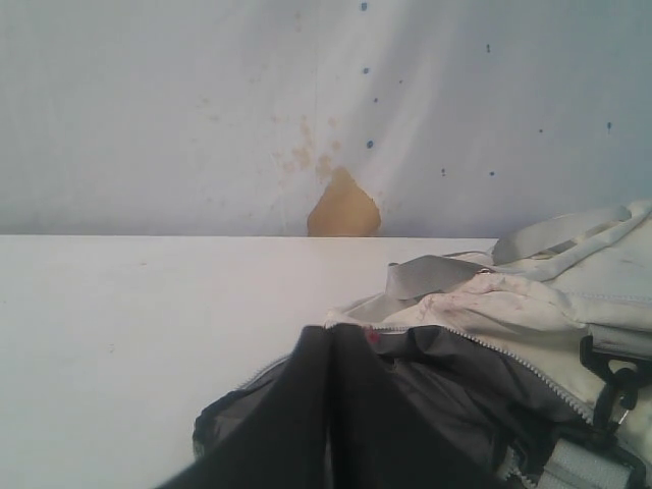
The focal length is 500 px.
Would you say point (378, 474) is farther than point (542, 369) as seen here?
No

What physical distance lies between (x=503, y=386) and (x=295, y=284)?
324 millimetres

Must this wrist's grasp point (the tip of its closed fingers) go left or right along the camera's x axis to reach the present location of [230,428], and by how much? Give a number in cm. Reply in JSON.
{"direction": "left", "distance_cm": 7.1}

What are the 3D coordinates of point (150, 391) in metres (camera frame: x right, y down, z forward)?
(-0.156, 0.152, 0.452)

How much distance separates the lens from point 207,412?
1.314 ft

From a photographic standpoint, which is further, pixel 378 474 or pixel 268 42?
pixel 268 42

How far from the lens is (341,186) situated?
772 mm

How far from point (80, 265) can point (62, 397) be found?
279mm

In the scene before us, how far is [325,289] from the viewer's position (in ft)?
2.060

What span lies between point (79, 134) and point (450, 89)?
549 mm

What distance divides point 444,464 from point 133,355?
49.2 cm

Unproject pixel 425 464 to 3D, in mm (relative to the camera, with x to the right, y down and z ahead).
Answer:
(13, 31, 65)

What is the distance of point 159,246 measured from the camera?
0.751 meters

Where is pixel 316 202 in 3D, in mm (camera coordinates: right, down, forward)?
(-13, -31, 784)

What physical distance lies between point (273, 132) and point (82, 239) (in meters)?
0.335

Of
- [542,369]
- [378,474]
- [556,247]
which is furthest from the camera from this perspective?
[556,247]

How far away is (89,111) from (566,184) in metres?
0.720

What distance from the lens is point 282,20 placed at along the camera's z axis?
0.690 m

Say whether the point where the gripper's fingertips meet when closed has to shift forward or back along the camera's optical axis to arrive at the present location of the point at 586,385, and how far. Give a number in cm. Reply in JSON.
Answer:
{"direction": "forward", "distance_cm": 21.0}

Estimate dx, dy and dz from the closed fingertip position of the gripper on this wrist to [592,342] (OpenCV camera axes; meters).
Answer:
(0.165, 0.043, 0.195)

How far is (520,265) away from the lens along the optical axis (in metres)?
0.634

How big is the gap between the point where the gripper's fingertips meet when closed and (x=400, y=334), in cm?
32.2

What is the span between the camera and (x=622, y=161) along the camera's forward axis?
74.9cm

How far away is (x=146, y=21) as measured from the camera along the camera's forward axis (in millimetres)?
692

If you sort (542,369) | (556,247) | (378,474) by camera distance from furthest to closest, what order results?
(556,247), (542,369), (378,474)

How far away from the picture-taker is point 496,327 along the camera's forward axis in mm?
371
